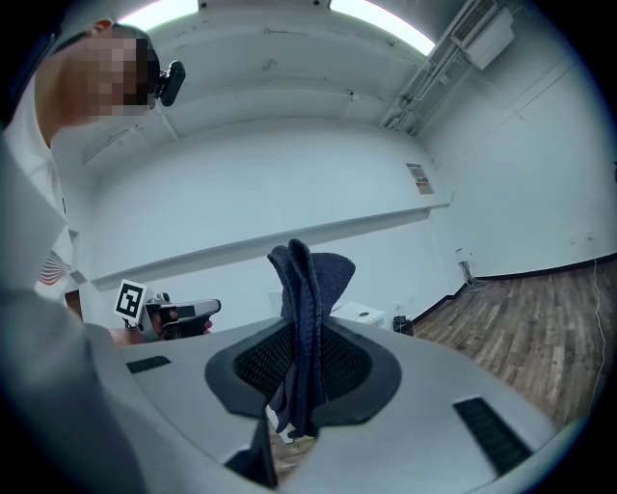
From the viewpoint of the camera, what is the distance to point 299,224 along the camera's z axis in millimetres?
1346

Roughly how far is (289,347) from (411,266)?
2.095 m

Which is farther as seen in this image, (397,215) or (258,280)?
(397,215)

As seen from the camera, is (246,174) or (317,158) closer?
(246,174)

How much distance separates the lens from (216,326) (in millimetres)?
1159

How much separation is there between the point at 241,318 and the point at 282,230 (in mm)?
930

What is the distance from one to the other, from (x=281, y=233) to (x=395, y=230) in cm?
145.4

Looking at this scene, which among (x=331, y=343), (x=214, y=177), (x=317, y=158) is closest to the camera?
(x=331, y=343)

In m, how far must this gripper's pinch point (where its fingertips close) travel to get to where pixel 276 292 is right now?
0.950

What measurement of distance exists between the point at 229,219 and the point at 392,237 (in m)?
1.859

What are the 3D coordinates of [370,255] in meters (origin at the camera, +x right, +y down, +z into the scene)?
(0.726, 0.124, 1.587)

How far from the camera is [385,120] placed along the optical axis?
6.023 ft

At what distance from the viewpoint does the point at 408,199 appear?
66.43 inches

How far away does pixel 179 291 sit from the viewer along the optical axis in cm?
115.2

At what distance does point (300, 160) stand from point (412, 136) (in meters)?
2.549

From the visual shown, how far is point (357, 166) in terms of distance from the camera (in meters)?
1.637

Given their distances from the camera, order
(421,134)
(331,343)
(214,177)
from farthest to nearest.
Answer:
(421,134) → (214,177) → (331,343)

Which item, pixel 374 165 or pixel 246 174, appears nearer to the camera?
pixel 246 174

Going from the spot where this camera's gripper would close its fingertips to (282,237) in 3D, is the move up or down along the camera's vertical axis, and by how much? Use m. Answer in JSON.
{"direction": "up", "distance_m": 0.119}

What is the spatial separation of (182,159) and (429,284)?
11.737 ft

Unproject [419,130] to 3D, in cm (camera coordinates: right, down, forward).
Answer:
(221.9, -224.0, 200.2)

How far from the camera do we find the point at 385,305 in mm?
1494

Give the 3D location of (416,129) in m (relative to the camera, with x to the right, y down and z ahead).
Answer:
(2.146, -2.242, 2.003)

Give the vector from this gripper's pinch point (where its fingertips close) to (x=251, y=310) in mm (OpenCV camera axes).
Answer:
(-522, 569, 1153)

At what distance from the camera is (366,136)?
5.981ft

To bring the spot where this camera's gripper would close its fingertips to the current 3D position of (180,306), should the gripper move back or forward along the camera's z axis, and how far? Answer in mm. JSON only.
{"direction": "forward", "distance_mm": 86}

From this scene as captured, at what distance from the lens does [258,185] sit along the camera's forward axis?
4.454 feet
